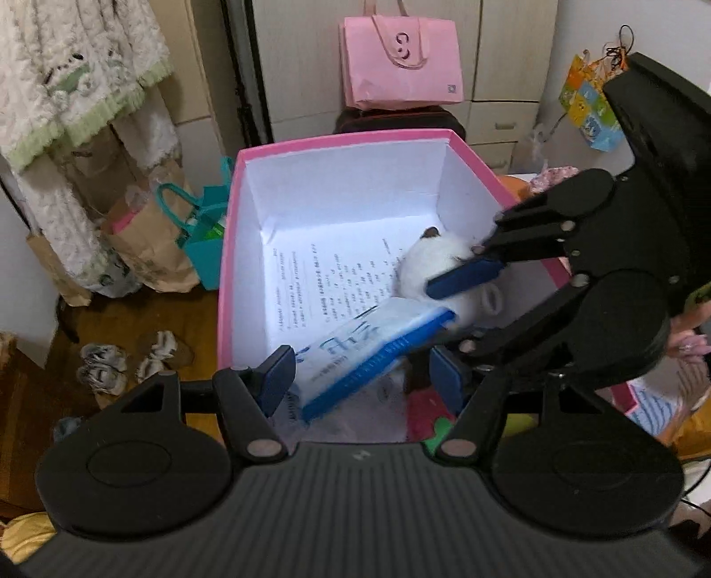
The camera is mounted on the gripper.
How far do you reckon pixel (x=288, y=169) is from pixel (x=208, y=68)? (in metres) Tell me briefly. Pixel (x=288, y=169) and pixel (x=208, y=68) sit about 0.849 m from each other.
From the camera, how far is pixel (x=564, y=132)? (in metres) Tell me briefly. From where the picture was taken, pixel (x=564, y=132) is about 0.989 m away.
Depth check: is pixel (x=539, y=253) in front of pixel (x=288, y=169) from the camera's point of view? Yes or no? yes
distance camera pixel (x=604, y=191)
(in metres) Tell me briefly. Pixel (x=604, y=191) sits 0.135 m from the camera.
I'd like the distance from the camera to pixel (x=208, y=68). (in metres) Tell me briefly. The distance between the lens and pixel (x=208, y=68) is 0.808 m.
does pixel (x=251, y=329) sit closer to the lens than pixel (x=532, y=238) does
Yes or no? no
